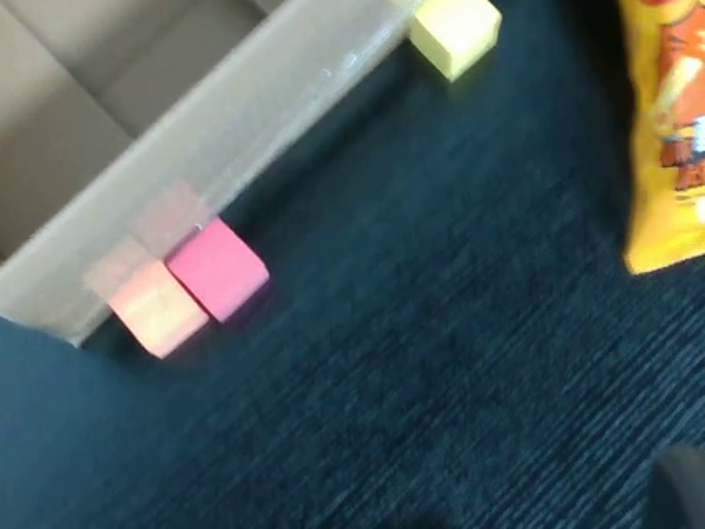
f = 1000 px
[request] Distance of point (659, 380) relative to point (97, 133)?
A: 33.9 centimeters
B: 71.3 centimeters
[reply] A
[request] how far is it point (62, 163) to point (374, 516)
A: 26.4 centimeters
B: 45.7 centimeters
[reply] A
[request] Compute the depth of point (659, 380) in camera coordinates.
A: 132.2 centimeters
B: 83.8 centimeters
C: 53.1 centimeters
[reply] C
